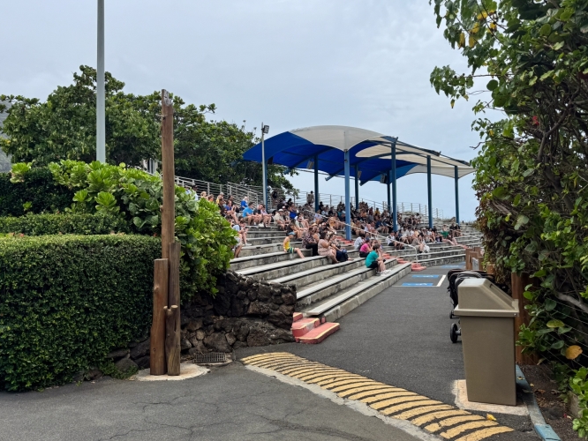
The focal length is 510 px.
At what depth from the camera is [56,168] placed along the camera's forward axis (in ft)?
28.7

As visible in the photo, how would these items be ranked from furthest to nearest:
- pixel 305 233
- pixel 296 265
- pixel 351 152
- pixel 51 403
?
pixel 351 152 → pixel 305 233 → pixel 296 265 → pixel 51 403

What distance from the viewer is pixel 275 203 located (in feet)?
100

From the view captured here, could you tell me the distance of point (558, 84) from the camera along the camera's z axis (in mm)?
4091

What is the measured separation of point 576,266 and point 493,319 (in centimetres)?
94

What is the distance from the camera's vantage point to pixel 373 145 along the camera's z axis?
27.2 metres

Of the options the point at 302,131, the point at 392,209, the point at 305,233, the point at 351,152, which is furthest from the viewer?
the point at 392,209

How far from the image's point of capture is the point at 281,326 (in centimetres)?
866

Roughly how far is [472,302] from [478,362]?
0.63 metres

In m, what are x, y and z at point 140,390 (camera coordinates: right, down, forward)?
(-1.75, 1.95, 5.84)

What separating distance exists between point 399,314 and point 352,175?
83.6 ft

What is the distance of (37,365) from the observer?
18.3ft

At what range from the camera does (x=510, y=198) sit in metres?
6.39

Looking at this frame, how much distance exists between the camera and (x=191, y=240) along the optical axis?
7.47 meters

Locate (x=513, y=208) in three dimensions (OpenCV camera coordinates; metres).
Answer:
(2.58, -0.14, 6.13)

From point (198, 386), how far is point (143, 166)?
23.9 meters

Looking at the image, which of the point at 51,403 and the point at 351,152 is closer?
the point at 51,403

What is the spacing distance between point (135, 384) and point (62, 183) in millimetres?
4193

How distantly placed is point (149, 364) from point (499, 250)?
5207 millimetres

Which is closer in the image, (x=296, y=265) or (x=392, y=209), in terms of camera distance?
(x=296, y=265)

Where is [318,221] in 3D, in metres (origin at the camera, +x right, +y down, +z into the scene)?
(1.02, 0.05, 21.81)

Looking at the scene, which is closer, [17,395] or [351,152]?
[17,395]

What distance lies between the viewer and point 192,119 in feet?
110
